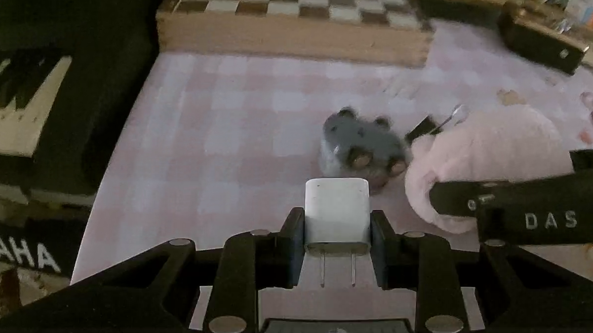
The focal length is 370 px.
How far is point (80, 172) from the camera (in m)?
0.225
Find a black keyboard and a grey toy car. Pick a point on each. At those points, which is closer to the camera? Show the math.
Black keyboard: pixel (57, 39), depth ≈ 29.2 cm
Grey toy car: pixel (364, 148), depth ≈ 22.9 cm
Compare the depths: 22.9 < 29.2
Answer: grey toy car
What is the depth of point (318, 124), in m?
0.306
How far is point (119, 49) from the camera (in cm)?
29.0
